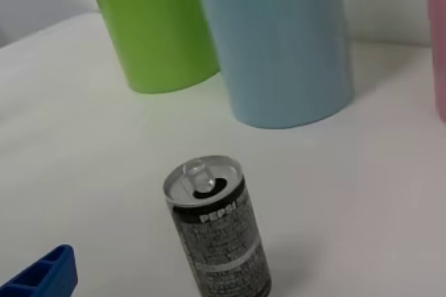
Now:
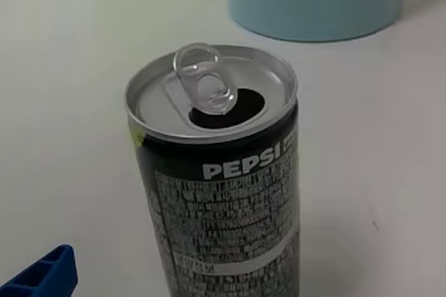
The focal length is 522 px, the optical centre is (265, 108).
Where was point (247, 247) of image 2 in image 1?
[229, 254]
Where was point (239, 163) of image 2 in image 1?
[216, 213]
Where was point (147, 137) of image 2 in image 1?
[174, 206]
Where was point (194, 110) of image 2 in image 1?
[195, 191]
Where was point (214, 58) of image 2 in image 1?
[202, 165]
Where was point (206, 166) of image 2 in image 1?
[201, 216]
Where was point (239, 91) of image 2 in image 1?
[215, 179]
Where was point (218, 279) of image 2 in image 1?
[218, 273]
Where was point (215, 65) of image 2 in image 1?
[203, 168]
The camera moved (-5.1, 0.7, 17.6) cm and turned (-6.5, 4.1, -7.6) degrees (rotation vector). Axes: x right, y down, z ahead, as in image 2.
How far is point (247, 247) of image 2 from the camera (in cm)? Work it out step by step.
Match in image 1: (229, 254)
Lens distortion: small
Corrected for the turn = (229, 254) rotated by (6.5, -4.1, 7.6) degrees = (178, 185)
Parallax in x = 178 - 247 = -69 px
Pixels from centre = 178 - 265 = -87 px
Depth = (focal length × move right - pixels from centre × move ahead) / parallax = (522 × (-5.1) - (-87) × 17.6) / (-69) = (-2662.2 - (-1531.2)) / (-69) = -1131 / (-69) = 16.4 cm
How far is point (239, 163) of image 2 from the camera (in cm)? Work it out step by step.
Match in image 1: (216, 213)
Lens distortion: small
Corrected for the turn = (216, 213) rotated by (6.5, -4.1, 7.6) degrees = (170, 144)
Parallax in x = 170 - 239 = -69 px
Pixels from centre = 170 - 265 = -95 px
Depth = (focal length × move right - pixels from centre × move ahead) / parallax = (522 × (-5.1) - (-95) × 17.6) / (-69) = (-2662.2 - (-1672)) / (-69) = -990.2 / (-69) = 14.4 cm
